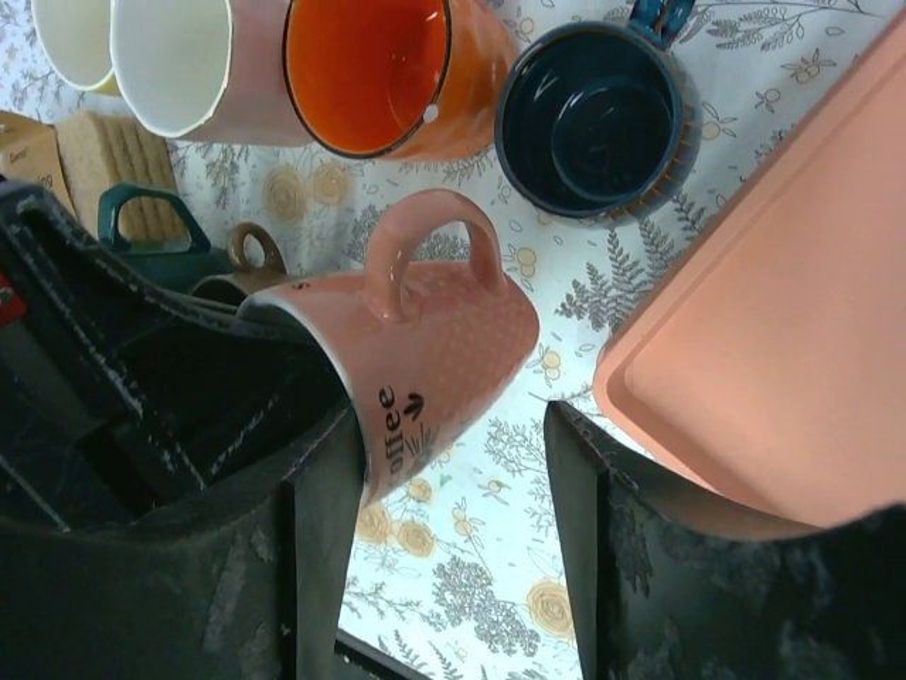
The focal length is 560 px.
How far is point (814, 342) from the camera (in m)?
0.24
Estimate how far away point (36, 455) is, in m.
0.10
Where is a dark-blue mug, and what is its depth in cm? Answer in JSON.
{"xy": [599, 121], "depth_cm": 27.2}
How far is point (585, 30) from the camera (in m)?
0.21
